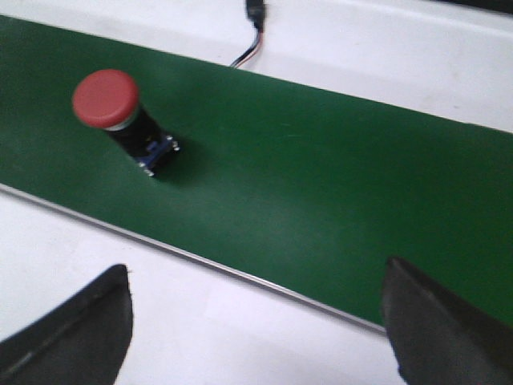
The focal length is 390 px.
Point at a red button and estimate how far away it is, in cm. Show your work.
Location: (106, 98)
Opposite edges: (74, 108), (137, 87)
Span in the image = √((137 − 74)² + (108 − 87)²) = 66 px
Real span ≈ 3.6 cm
Depth = focal length × real span ÷ span in the image = 390 × 3.6 ÷ 66 = 21.3 cm
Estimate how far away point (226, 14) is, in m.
0.429
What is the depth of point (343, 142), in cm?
28.1
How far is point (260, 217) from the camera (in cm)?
26.9
